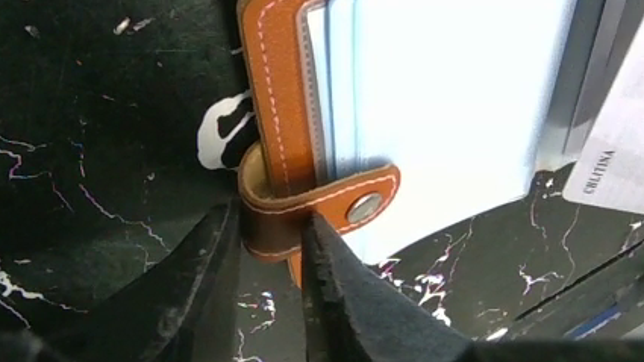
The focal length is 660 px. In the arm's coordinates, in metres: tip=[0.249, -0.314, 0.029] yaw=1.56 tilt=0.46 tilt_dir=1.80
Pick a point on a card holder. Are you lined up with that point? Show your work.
Card holder: at (282, 174)
Spot straight below the gripper: (267, 214)
Offset right in the picture ≈ 0.004 m
Offset up in the picture ≈ 0.010 m
Picture right, in the arm's axes = (cos(yaw), sin(yaw)) = (cos(1.56), sin(1.56)) = (0.011, 1.000)
Picture up, in the arm's axes = (-sin(yaw), cos(yaw)) = (-1.000, 0.011)
Move = offset right * picture right + offset up * picture up = 0.004 * (0.011, 1.000) + 0.010 * (-1.000, 0.011) = (-0.010, 0.004) m
New position = tip + move = (0.249, -0.314) + (-0.010, 0.004) = (0.239, -0.310) m
Distance to move = sqrt((-0.010)^2 + 0.004^2) = 0.011 m
Lined up (within 0.02 m)? 0.011 < 0.02, so yes
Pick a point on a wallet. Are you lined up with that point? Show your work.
Wallet: at (434, 40)
Spot straight below the gripper: (267, 214)
Offset right in the picture ≈ 0.038 m
Offset up in the picture ≈ 0.037 m
Picture right, in the arm's axes = (cos(yaw), sin(yaw)) = (cos(1.56), sin(1.56)) = (0.011, 1.000)
Picture up, in the arm's axes = (-sin(yaw), cos(yaw)) = (-1.000, 0.011)
Move = offset right * picture right + offset up * picture up = 0.038 * (0.011, 1.000) + 0.037 * (-1.000, 0.011) = (-0.037, 0.038) m
New position = tip + move = (0.249, -0.314) + (-0.037, 0.038) = (0.212, -0.276) m
Distance to move = sqrt((-0.037)^2 + 0.038^2) = 0.053 m
Lined up (within 0.02 m)? 0.053 >= 0.02, so no
